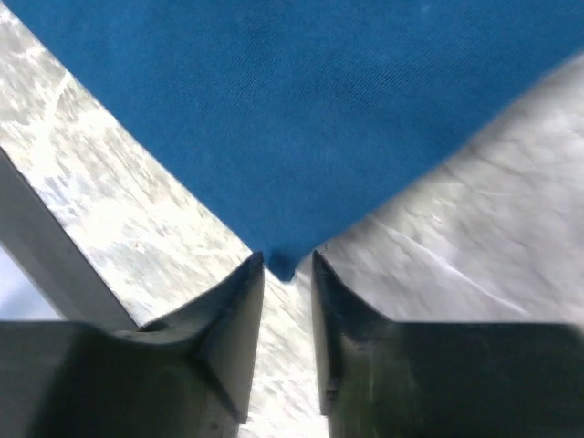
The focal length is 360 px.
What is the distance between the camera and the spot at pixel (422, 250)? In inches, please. approximately 5.3 inches
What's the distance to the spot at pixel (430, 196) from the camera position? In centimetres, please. approximately 12.3 centimetres
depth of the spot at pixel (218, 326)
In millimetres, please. approximately 76 millimetres
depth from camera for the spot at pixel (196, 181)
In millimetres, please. approximately 152 millimetres
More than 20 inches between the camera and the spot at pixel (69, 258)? no
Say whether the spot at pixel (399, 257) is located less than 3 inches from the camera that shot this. no
